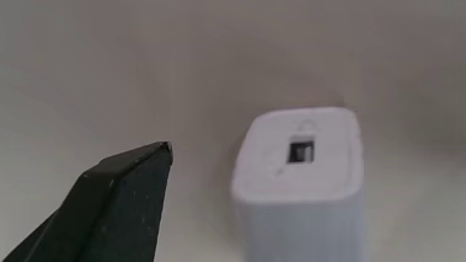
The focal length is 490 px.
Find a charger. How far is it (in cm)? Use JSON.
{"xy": [303, 244], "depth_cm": 8.4}
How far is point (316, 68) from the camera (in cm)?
10.7
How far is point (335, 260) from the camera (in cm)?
8.5
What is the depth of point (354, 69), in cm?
10.6
